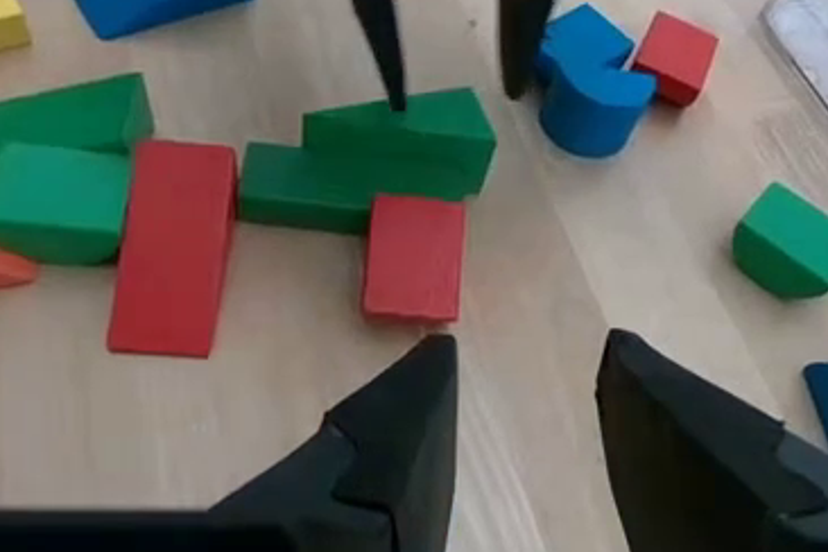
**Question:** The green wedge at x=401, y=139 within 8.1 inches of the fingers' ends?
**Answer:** Yes.

